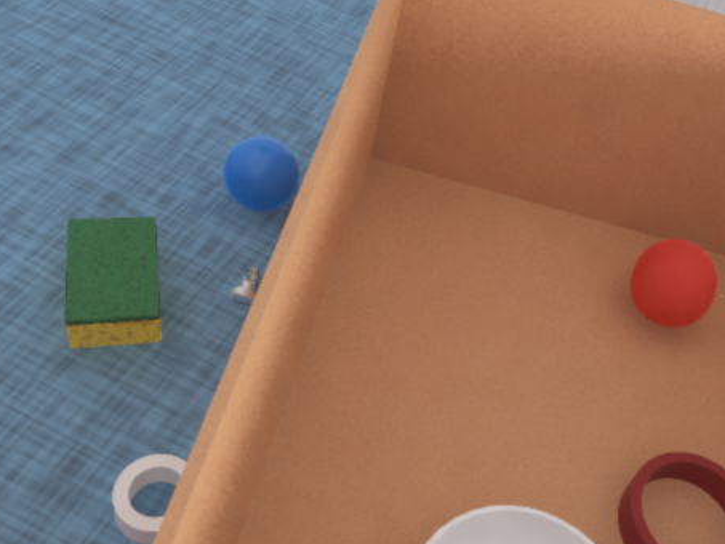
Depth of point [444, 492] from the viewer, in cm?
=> 59.0 cm from the camera.
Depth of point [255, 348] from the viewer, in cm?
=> 39.5 cm from the camera.
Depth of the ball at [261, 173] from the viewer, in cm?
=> 68.6 cm from the camera.
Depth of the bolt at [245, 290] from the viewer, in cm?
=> 65.3 cm from the camera.
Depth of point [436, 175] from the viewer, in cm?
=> 78.0 cm from the camera.
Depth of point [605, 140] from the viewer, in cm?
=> 71.0 cm from the camera.
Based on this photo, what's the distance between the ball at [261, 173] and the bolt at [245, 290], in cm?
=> 9.3 cm or so.
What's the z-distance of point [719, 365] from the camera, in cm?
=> About 68.9 cm.
